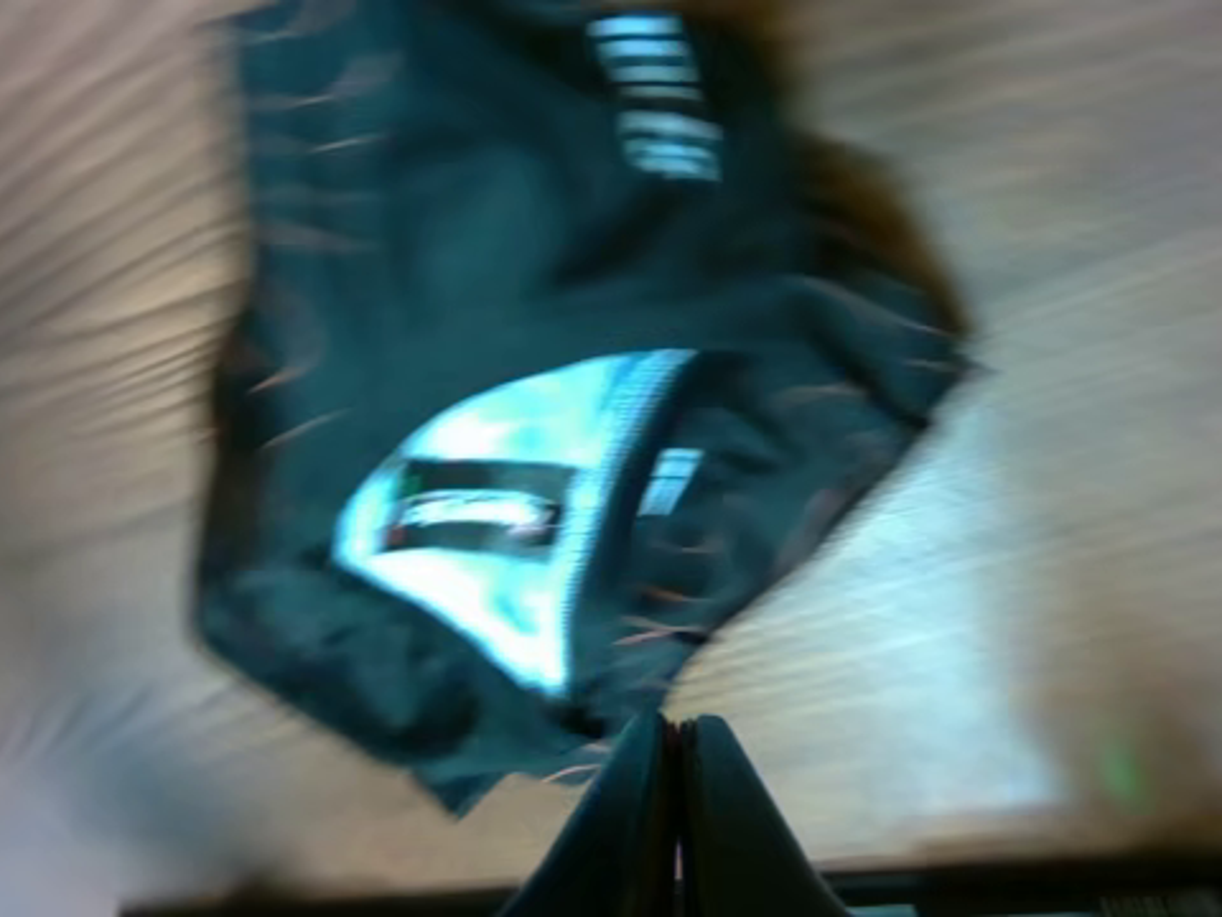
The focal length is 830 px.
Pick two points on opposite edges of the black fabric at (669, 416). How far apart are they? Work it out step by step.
Physical size ≈ 21.0 cm
Edge pixels: (215, 388), (919, 432)
Size in the image = √((919 − 215)² + (432 − 388)²) = 705 px
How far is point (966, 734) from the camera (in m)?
0.320
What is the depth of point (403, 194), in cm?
19.2
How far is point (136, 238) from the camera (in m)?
0.228
